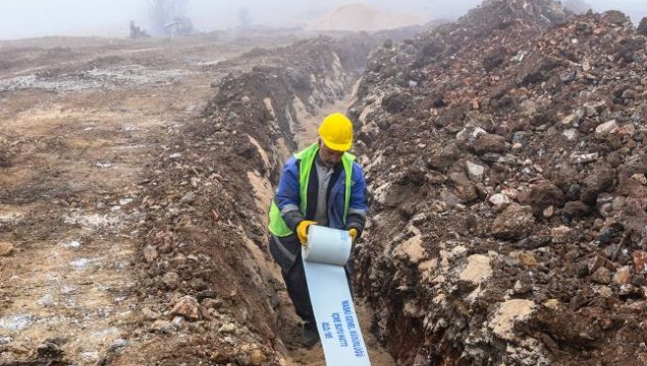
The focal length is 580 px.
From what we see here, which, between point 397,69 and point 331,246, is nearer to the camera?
point 331,246

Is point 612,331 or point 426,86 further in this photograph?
point 426,86

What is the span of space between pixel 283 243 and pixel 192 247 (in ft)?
2.25

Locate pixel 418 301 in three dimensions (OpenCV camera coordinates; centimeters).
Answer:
(76, 95, 464)

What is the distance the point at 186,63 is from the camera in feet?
48.5

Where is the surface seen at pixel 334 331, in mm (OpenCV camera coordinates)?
(79, 1037, 4033)

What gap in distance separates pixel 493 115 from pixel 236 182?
3039mm

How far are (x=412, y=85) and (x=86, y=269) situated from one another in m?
7.28

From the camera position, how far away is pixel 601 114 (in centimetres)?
547

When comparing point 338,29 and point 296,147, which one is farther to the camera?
point 338,29

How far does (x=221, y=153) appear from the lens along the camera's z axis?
272 inches

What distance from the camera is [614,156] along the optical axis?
4.71m

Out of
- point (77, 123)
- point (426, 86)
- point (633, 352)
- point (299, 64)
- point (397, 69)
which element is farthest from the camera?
point (299, 64)

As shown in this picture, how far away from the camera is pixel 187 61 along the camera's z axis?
49.9 ft

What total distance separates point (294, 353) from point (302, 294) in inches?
18.1

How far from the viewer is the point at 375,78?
40.6 feet

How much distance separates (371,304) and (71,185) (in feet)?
10.6

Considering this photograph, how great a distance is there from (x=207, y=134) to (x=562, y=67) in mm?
4537

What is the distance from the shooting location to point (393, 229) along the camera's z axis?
5.50m

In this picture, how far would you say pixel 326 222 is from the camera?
4408 millimetres

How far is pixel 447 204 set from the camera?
5122 millimetres

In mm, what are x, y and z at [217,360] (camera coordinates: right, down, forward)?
(-619, 1036, 3378)

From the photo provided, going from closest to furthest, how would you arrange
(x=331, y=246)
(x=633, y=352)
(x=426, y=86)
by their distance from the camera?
(x=633, y=352) → (x=331, y=246) → (x=426, y=86)
